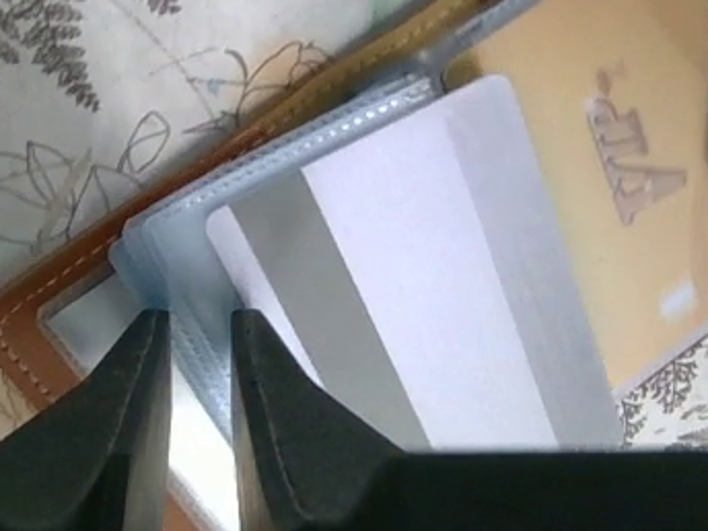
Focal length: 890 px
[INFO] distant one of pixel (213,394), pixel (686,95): Pixel (686,95)
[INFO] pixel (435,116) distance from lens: 0.15 meters
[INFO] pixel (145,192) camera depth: 0.14 meters
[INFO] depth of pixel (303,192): 0.15 meters
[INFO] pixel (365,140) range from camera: 0.15 meters
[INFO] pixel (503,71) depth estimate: 0.16 meters
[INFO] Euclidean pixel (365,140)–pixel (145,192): 0.04 meters
